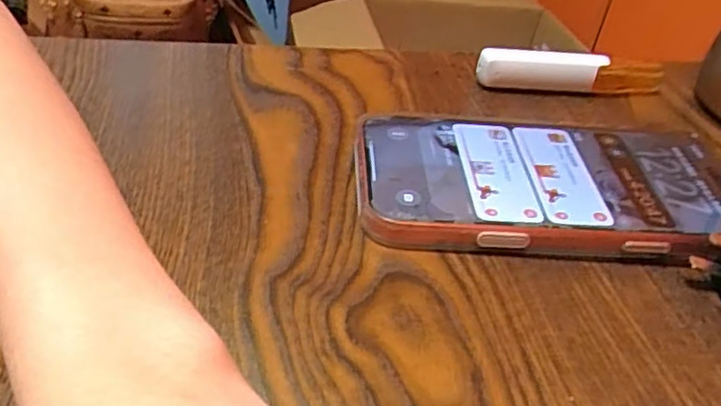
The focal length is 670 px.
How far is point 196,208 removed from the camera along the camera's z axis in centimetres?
25.4

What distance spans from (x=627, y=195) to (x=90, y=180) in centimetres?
20.3

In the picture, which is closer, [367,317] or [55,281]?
[55,281]

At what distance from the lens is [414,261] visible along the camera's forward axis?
24.6 cm

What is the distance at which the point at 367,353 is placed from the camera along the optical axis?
0.21 metres

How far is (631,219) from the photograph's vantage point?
0.853ft

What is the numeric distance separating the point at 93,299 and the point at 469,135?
0.19m

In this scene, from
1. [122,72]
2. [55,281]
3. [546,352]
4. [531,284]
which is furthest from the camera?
[122,72]

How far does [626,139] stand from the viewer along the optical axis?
305mm

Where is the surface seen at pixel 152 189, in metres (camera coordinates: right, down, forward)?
(-0.082, -0.005, 0.261)

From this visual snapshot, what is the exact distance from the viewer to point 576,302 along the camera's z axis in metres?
0.24

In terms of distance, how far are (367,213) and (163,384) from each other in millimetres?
119

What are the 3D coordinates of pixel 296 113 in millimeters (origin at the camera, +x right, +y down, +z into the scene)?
(-31, -43, 319)

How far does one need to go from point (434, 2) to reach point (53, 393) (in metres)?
0.89

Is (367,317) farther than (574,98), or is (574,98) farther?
(574,98)

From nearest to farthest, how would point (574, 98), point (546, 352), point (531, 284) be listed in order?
point (546, 352), point (531, 284), point (574, 98)

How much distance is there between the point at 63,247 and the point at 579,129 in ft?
0.75

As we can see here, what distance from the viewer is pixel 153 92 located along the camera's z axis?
31.7 cm

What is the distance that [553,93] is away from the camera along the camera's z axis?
363 mm

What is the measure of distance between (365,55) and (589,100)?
0.13 meters

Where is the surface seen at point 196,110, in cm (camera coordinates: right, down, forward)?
(-7.6, -4.3, 30.9)

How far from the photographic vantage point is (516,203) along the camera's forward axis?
0.26 meters

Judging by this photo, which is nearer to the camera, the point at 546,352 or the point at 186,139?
the point at 546,352
